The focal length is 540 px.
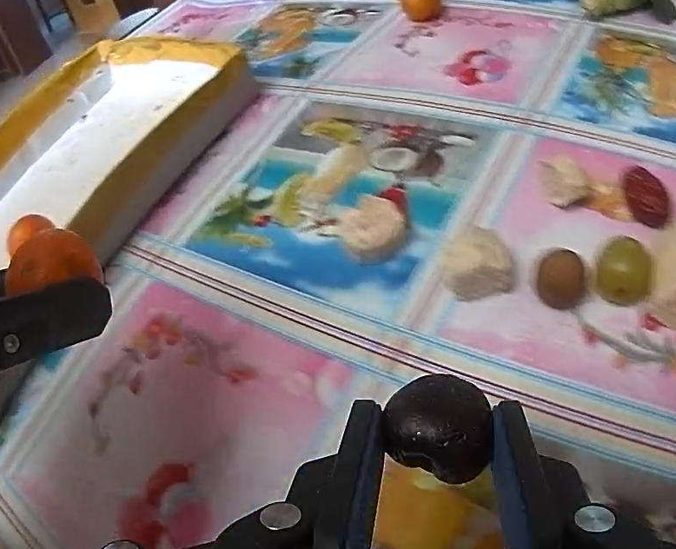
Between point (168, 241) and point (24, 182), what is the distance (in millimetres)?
197

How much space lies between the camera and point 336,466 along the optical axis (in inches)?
3.76

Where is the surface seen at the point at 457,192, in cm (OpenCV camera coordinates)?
(5.5, -3.8, 24.2)

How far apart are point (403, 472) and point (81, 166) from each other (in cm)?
31.9

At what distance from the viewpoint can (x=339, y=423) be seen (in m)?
0.186

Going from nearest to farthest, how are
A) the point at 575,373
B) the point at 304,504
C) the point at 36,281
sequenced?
the point at 304,504, the point at 36,281, the point at 575,373

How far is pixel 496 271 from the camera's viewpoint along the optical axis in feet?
0.628

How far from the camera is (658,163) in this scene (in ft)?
0.727

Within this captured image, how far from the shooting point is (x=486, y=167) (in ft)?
0.814

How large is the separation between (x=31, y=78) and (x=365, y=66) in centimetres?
369.2

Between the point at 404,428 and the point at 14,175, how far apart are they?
1.308 ft

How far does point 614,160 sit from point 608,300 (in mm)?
85

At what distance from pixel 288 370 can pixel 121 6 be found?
2.272 meters

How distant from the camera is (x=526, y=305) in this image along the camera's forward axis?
19.6cm

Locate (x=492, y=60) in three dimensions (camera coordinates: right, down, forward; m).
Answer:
(0.094, -0.137, 0.309)

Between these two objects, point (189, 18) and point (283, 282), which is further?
point (189, 18)

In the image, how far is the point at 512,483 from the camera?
88mm

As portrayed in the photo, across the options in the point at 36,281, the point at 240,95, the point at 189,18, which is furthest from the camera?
the point at 189,18

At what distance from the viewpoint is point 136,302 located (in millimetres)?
254

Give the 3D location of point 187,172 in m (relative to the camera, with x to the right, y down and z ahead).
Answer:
(-0.093, -0.061, 0.313)

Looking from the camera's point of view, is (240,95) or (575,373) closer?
(575,373)

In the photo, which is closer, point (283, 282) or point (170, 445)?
point (170, 445)

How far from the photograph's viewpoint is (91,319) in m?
0.155
